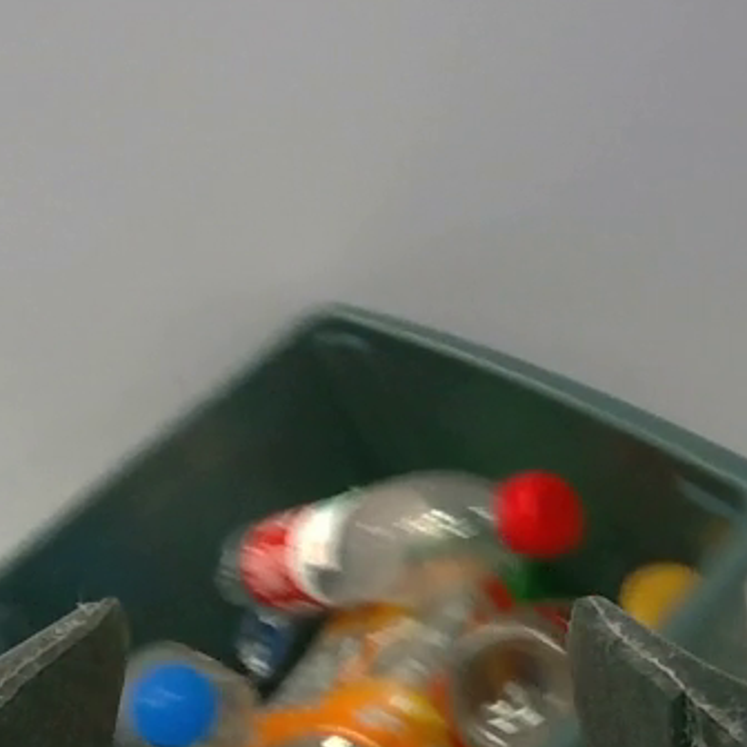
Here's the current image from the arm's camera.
The smooth blue cap sits 18 cm from the gripper's fingertips.
To grasp the bottle seen at x=401, y=539, the jaws have to slide right.
From the end effector fingertips to the bin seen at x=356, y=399 it is 38 cm.
